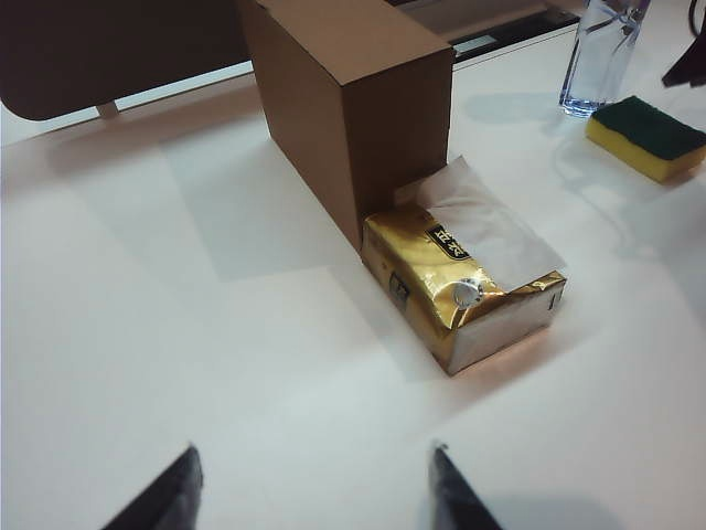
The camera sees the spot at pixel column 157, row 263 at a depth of 47.3 centimeters.
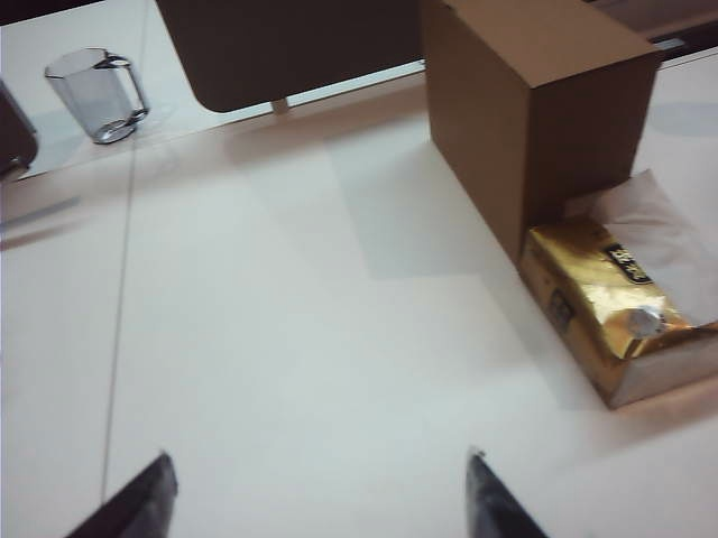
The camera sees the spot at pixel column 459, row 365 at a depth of 38.9 centimeters.
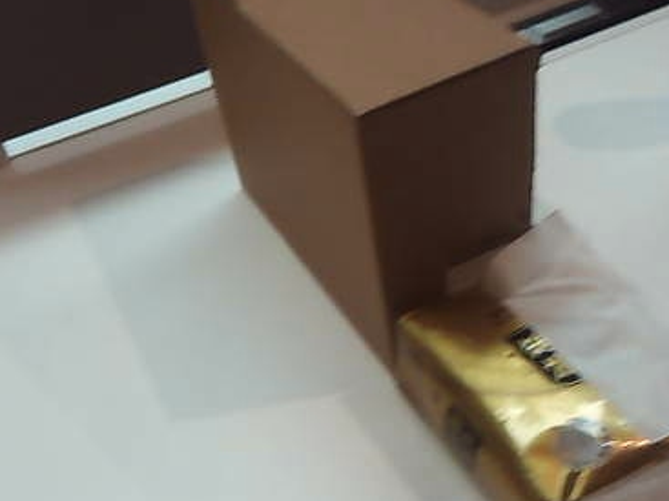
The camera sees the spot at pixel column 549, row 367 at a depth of 37.3 centimeters.
